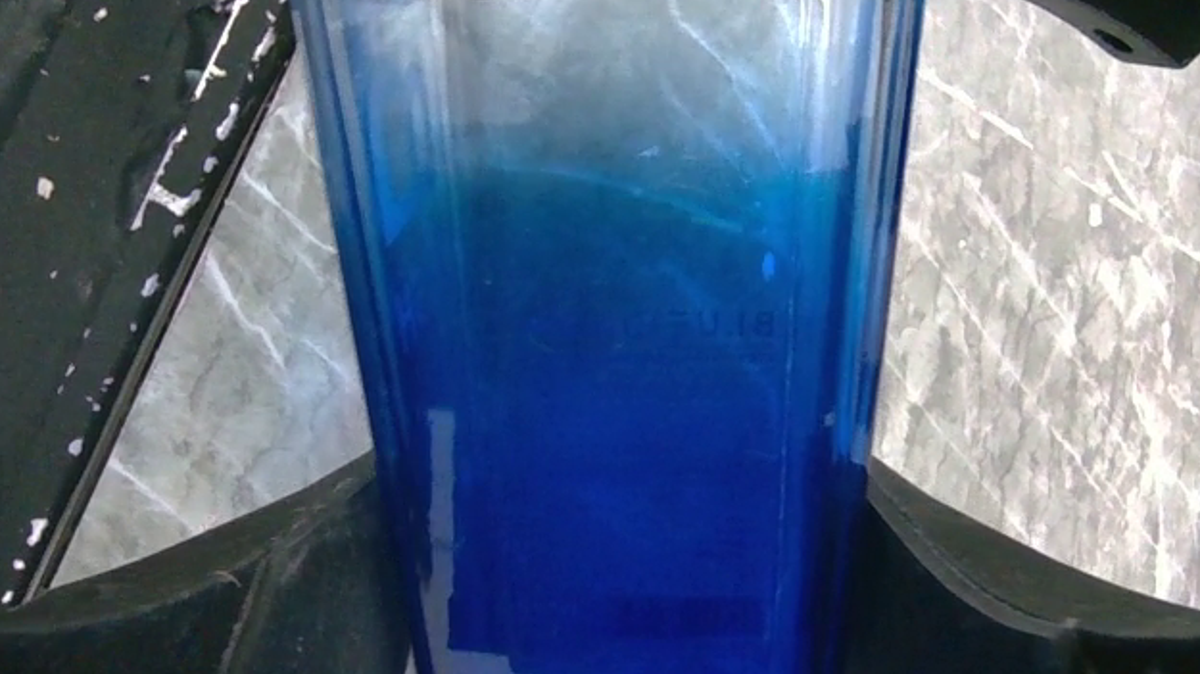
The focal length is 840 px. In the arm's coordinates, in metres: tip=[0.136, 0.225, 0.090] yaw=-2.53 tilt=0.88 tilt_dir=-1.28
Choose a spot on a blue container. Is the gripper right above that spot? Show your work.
Blue container: at (611, 112)
Spot straight below the gripper: (620, 448)
Error right in the picture ≈ -0.022 m
Error up in the picture ≈ 0.044 m
Picture right, in the arm's axes = (cos(yaw), sin(yaw)) = (cos(-2.53), sin(-2.53)) = (-0.819, -0.574)
Picture up, in the arm's axes = (-sin(yaw), cos(yaw)) = (0.574, -0.819)
Move = error right × picture right + error up × picture up = -0.022 × (-0.819, -0.574) + 0.044 × (0.574, -0.819) = (0.043, -0.023) m
Target = tip + move = (0.136, 0.225) + (0.043, -0.023) = (0.179, 0.202) m
Distance to move = √(0.043² + (-0.023)²) = 0.049 m
Lined up (within 0.02 m)? 0.049 ≥ 0.02, so no
